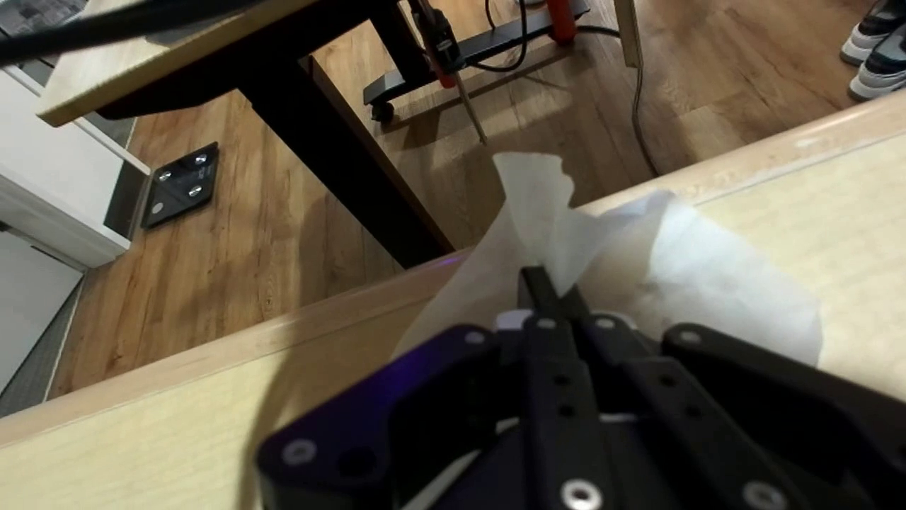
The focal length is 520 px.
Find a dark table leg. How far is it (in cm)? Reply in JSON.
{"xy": [300, 105], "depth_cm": 58.7}
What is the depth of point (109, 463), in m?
0.220
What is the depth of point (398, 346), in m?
0.183
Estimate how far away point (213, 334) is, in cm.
135.8
